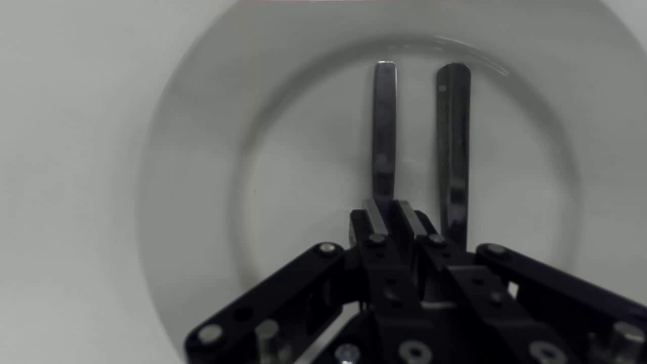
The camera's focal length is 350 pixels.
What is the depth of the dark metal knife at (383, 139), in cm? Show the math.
Actual size ≈ 1.2 cm
Endpoints: (371, 139), (395, 140)
Size in the image = √((395 − 371)² + (140 − 139)²) = 24 px
Distance from the camera = focal length × actual size / size in the image = 350 × 1.2 / 24 = 17.5 cm
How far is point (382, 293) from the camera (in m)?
0.089
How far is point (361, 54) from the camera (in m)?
0.182
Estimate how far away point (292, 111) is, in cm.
18.1
